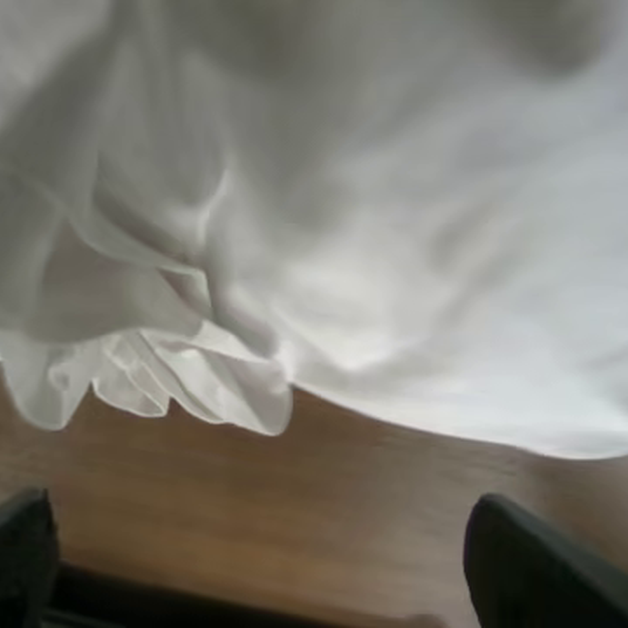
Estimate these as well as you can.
| pre-approach TCP alignment for the white fabric near [407, 227] (cm; use signs: + is left and up) | (-4, 2) |
| fingers to the white fabric near [407, 227] forward along the gripper's pointing direction (cm) | 9 |
